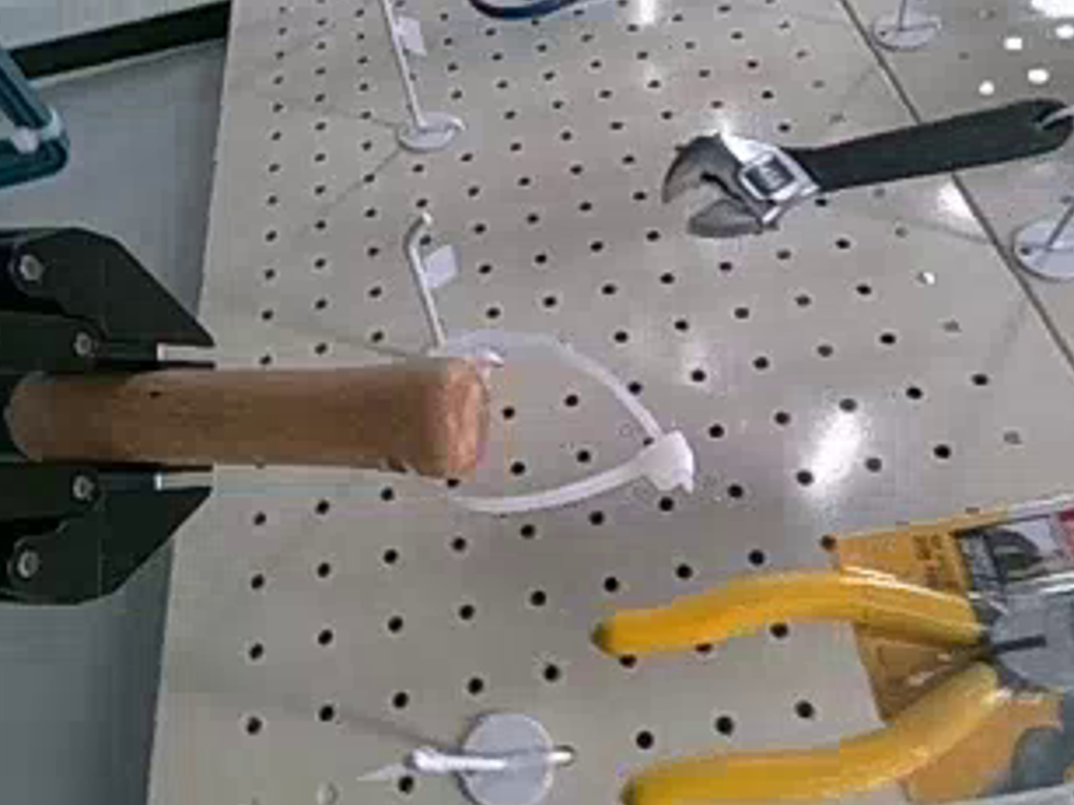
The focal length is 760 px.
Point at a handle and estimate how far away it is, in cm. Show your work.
Position in the image: (988, 138)
Opposite edges: (811, 173), (1071, 119)
Span in the image = sqrt((1071 - 811)^2 + (173 - 119)^2) = 266 px
Real span ≈ 9.2 cm
Depth = focal length * real span / span in the image = 760 * 9.2 / 266 = 26.3 cm
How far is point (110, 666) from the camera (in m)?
0.35
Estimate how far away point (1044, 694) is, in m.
0.19
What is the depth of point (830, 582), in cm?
19.7
